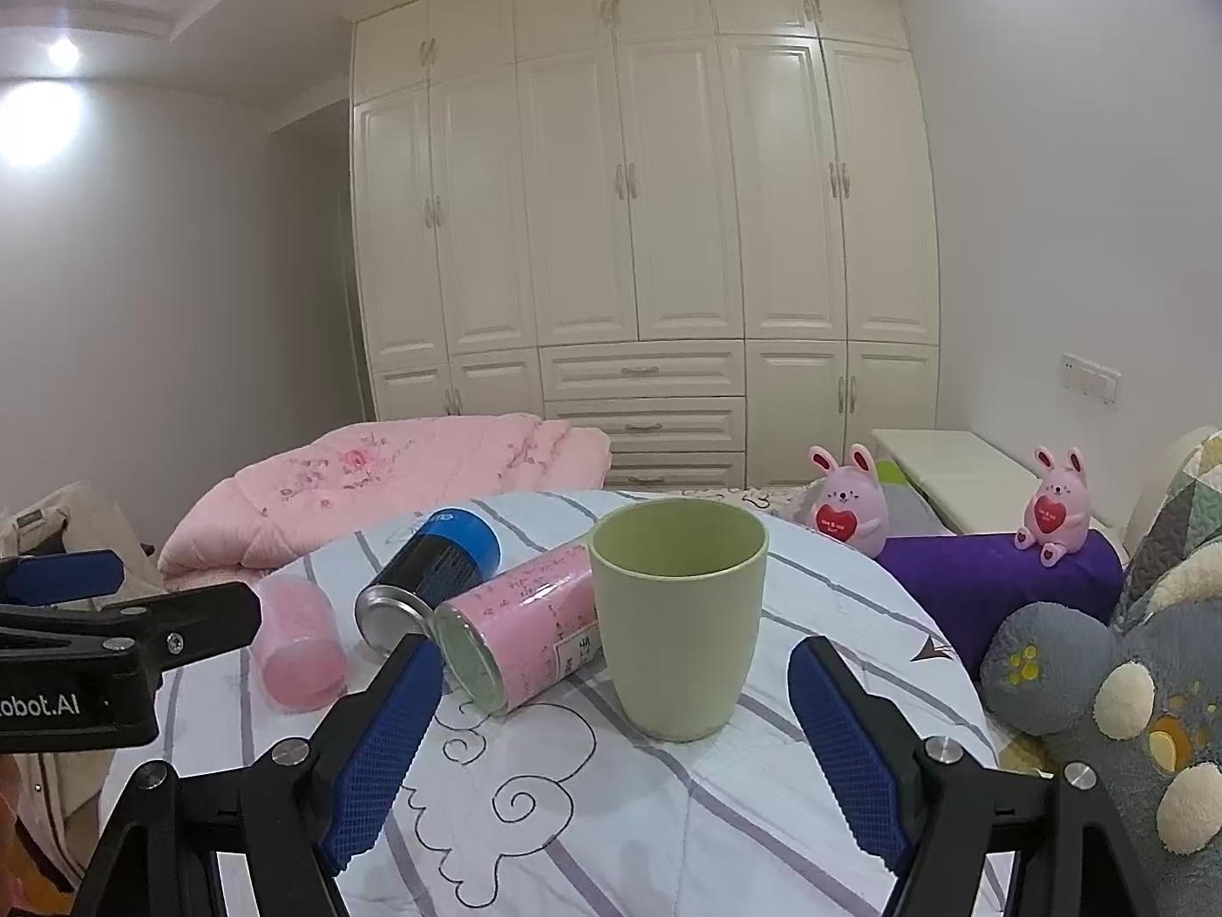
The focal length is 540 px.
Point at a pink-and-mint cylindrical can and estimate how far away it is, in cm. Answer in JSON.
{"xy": [518, 631], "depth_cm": 25.1}
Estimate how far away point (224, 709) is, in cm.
25.1
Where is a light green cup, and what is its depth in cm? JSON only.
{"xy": [682, 643], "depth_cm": 20.8}
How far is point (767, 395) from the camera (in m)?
1.938
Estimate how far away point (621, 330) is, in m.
1.936
